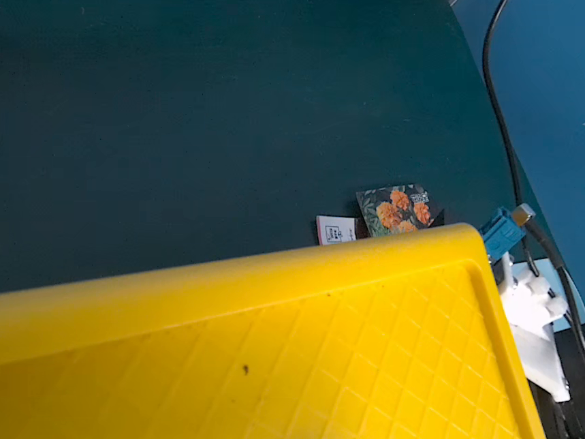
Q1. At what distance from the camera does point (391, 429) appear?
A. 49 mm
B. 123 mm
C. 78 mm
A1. B.

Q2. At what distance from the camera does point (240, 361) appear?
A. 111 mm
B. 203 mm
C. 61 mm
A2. A.

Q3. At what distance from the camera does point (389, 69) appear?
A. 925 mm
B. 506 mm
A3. B.

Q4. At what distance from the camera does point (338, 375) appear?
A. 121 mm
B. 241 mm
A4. A.

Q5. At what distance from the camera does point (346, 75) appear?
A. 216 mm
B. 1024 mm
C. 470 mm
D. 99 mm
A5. C.

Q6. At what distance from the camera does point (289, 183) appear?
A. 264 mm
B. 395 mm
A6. B.

